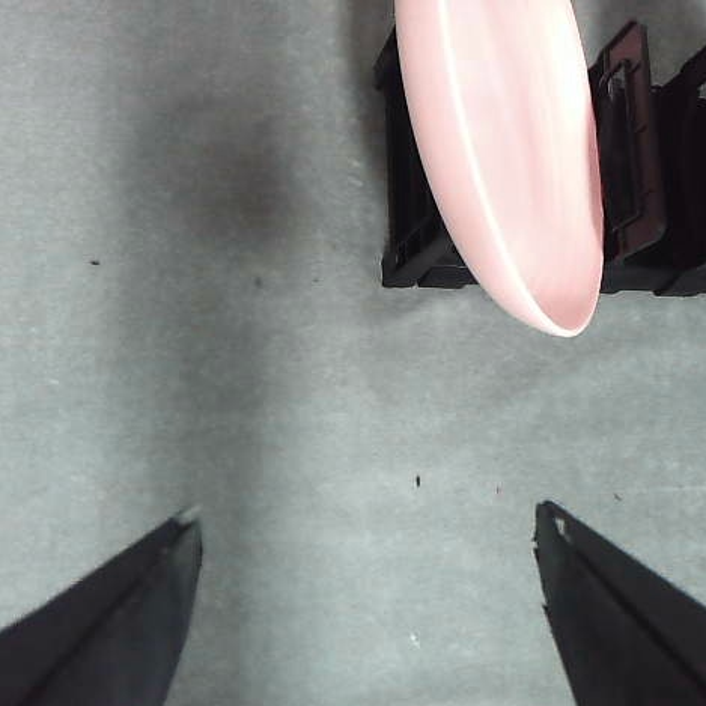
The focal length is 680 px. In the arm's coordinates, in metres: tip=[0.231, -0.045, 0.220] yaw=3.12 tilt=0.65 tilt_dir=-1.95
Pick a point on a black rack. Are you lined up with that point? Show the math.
Black rack: pixel (672, 142)
Spot straight below the gripper: (262, 531)
Error right in the image: about 0.209 m
Error up in the image: about 0.202 m
Image right, in the arm's axes = (cos(yaw), sin(yaw)) = (cos(3.12), sin(3.12)) = (-1.000, 0.022)
Image up, in the arm's axes = (-sin(yaw), cos(yaw)) = (-0.022, -1.000)
Move = error right * image right + error up * image up = 0.209 * (-1.000, 0.022) + 0.202 * (-0.022, -1.000) = (-0.213, -0.197) m
New position = tip + move = (0.231, -0.045) + (-0.213, -0.197) = (0.018, -0.242) m
Distance to move = sqrt((-0.213)^2 + (-0.197)^2) = 0.290 m
Lined up (within 0.02 m)? 0.290 >= 0.02, so no
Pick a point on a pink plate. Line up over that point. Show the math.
Pink plate: pixel (496, 68)
Spot straight below the gripper: (262, 531)
Error right in the image: about 0.093 m
Error up in the image: about 0.204 m
Image right, in the arm's axes = (cos(yaw), sin(yaw)) = (cos(3.12), sin(3.12)) = (-1.000, 0.022)
Image up, in the arm's axes = (-sin(yaw), cos(yaw)) = (-0.022, -1.000)
Move = error right * image right + error up * image up = 0.093 * (-1.000, 0.022) + 0.204 * (-0.022, -1.000) = (-0.097, -0.202) m
New position = tip + move = (0.231, -0.045) + (-0.097, -0.202) = (0.134, -0.247) m
Distance to move = sqrt((-0.097)^2 + (-0.202)^2) = 0.224 m
Lined up already (within 0.02 m)? 0.224 >= 0.02, so no
